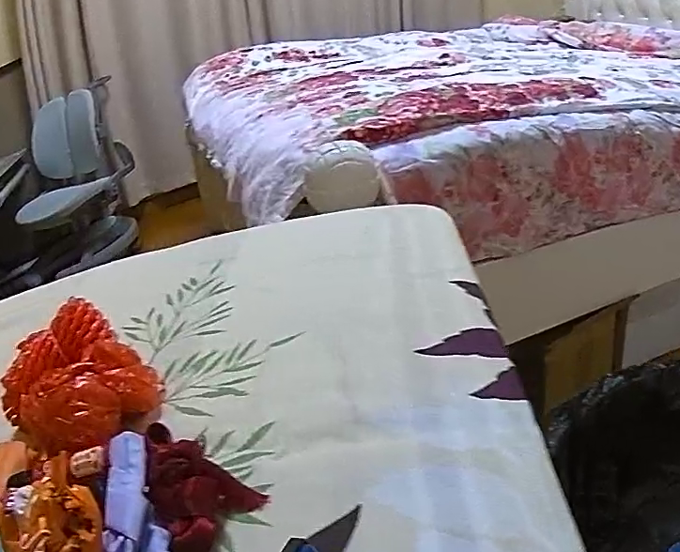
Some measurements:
Please tell me whether the spot at pixel <120, 324> or the spot at pixel <593, 285> is farther from the camera. -> the spot at pixel <593, 285>
Say which is nearer to the lens: the spot at pixel <564, 413> or the spot at pixel <135, 60>. -> the spot at pixel <564, 413>
How far off is the spot at pixel <135, 60> from the spot at pixel <339, 235>? -> 2642mm
Which has the larger distance to the camera, the spot at pixel <497, 350> or the spot at pixel <523, 413>? -> the spot at pixel <497, 350>
Find the depth of the spot at pixel <339, 235>. -> 452mm
How long would a straight line from the spot at pixel <564, 413> to the spot at pixel <497, 350> be? -> 66mm
